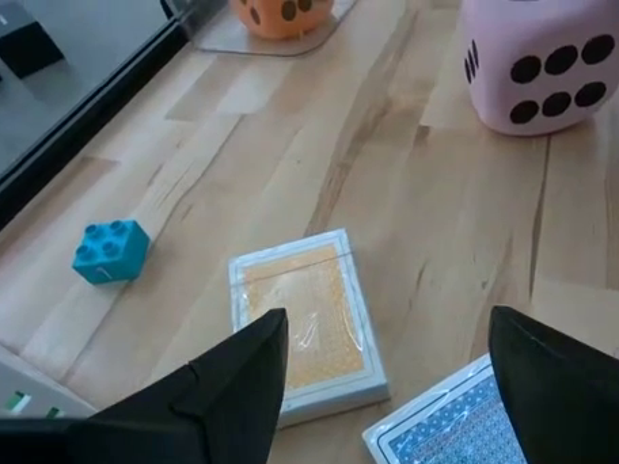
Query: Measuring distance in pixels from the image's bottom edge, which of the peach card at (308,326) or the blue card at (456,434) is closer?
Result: The blue card.
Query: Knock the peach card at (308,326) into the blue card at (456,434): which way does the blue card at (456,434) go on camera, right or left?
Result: Right.
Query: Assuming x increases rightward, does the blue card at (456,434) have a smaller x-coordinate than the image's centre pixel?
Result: No.
